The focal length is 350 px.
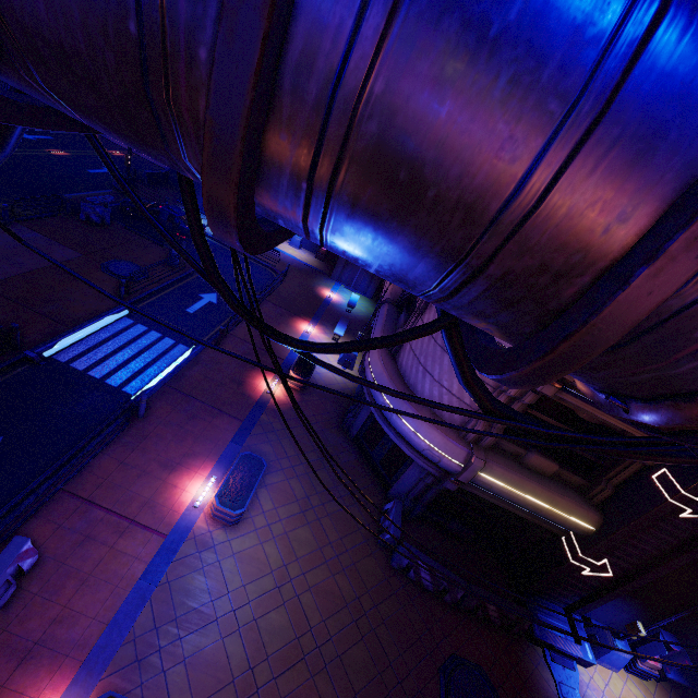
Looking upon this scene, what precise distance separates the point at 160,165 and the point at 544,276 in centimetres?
4255

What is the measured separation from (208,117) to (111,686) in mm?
11039

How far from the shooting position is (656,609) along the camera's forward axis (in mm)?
12977

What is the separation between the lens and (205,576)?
9.60 metres

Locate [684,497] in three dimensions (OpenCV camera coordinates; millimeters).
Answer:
(9504, 4219, 9891)

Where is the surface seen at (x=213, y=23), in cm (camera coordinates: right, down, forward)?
(-45, -107, 115)

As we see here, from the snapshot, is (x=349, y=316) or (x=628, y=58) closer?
(x=628, y=58)

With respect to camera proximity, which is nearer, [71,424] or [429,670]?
[429,670]

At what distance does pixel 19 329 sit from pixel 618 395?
17.9 metres

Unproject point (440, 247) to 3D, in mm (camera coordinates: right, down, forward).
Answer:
(382, -427, 1463)

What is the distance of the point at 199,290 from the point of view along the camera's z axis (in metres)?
20.6

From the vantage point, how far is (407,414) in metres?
3.71

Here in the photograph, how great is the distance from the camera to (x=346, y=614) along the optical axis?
10.4 meters

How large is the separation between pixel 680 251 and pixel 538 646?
16.3 m

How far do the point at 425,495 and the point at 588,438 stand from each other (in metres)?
11.0

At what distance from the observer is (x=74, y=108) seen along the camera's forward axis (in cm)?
172

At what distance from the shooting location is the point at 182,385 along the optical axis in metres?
14.4

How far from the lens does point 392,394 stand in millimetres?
3678

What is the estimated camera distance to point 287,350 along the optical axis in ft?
63.6

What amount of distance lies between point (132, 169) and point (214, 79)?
38.2 meters

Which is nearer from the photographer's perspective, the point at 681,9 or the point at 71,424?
the point at 681,9

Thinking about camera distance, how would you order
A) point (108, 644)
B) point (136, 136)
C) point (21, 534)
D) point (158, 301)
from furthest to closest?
point (158, 301)
point (21, 534)
point (108, 644)
point (136, 136)

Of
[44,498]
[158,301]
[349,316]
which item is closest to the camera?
[44,498]
